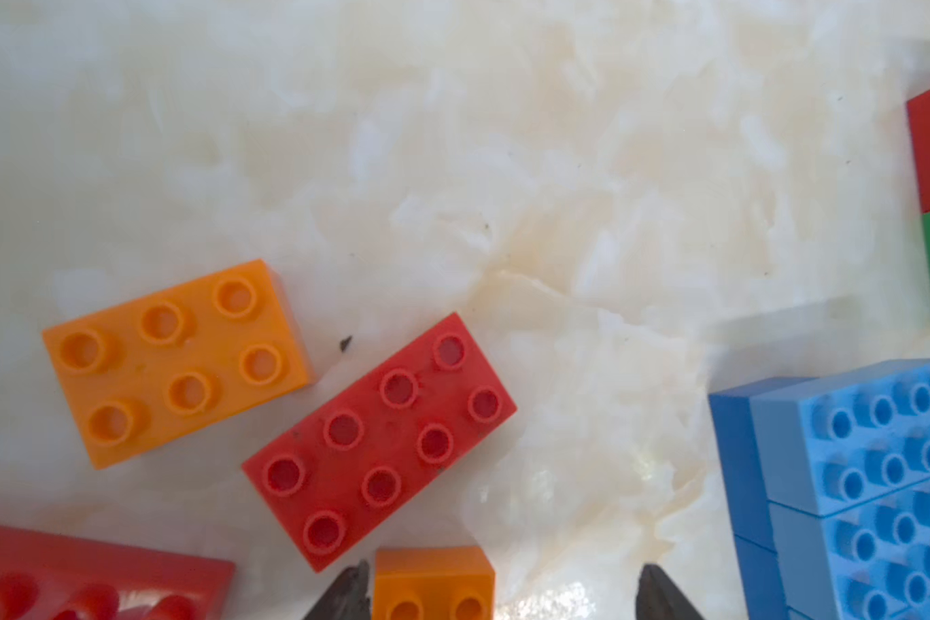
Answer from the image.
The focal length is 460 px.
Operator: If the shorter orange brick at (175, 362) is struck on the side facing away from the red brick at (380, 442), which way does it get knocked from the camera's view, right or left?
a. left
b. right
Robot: b. right
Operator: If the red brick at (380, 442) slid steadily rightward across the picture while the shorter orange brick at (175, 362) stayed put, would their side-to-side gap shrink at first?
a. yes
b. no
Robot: b. no
